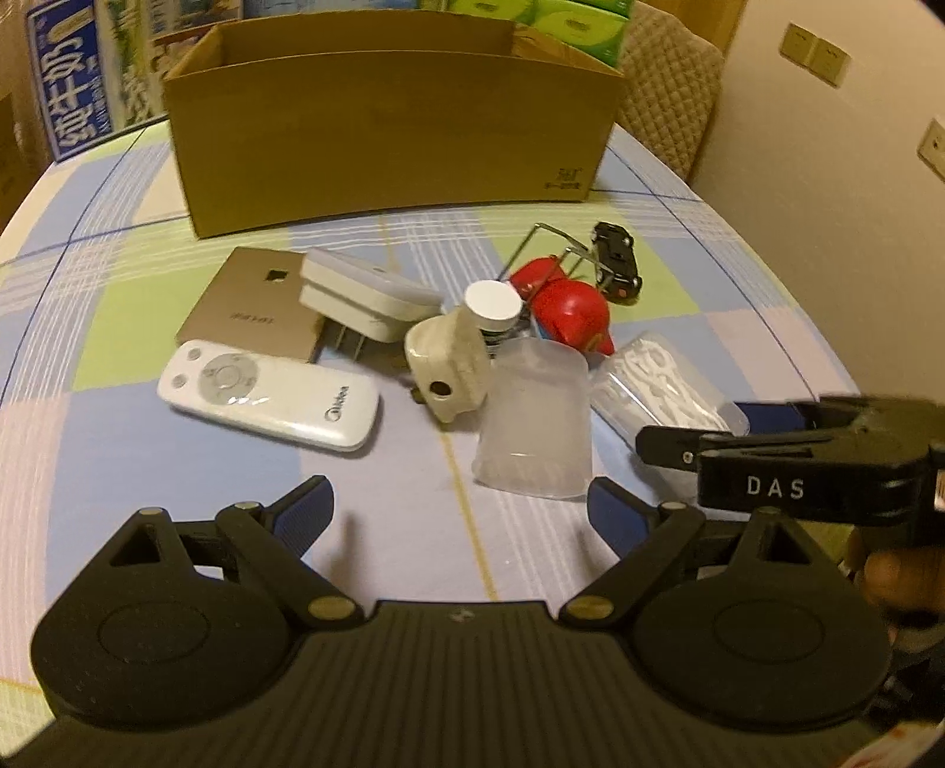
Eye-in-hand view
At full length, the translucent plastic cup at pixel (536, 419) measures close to 78 mm.
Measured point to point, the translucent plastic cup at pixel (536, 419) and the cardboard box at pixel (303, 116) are 229 mm apart.
